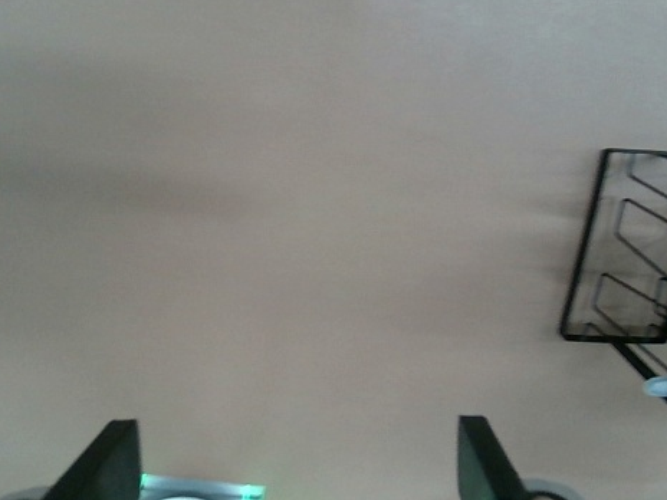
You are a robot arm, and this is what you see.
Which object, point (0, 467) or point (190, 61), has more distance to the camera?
Point (0, 467) is farther.

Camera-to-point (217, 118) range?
53.4 cm.

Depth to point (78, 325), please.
Around 61.4 cm.

